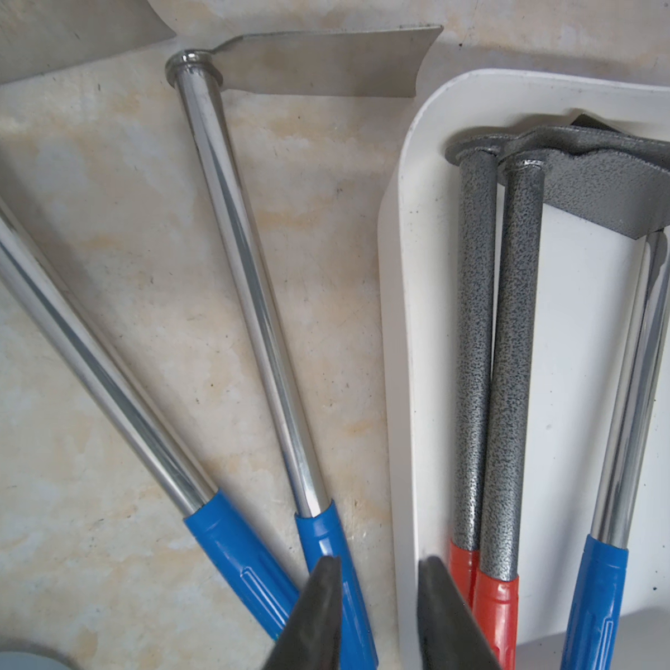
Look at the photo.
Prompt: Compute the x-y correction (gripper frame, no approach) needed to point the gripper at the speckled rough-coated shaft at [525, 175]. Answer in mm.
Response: It's 94 mm right and 72 mm up in the gripper's frame.

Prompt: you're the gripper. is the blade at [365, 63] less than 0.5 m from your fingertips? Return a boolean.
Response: true

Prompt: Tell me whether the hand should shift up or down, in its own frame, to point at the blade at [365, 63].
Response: For pointing at the blade at [365, 63], the required vertical shift in the end effector's frame is up.

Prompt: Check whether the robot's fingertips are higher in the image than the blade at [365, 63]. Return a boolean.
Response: False.

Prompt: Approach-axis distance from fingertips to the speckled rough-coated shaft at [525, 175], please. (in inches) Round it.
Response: 7 in ahead.

